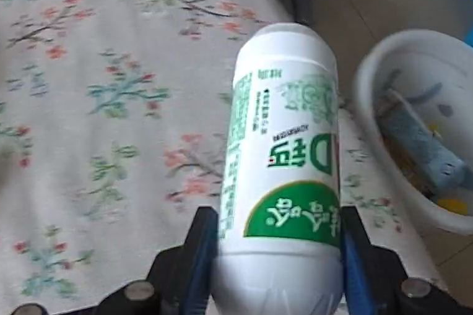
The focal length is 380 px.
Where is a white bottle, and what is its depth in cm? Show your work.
Location: (282, 180)
Endpoints: (220, 203), (340, 203)
Span in pixels = 340 − 220 = 120 px
Real span ≈ 3.3 cm
Distance = focal length × real span / span in pixels = 380 × 3.3 / 120 = 10.4 cm
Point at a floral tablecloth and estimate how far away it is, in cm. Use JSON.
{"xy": [91, 31], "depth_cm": 22.4}
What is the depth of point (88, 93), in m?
0.20
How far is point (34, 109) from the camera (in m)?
0.19
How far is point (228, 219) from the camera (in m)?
0.10
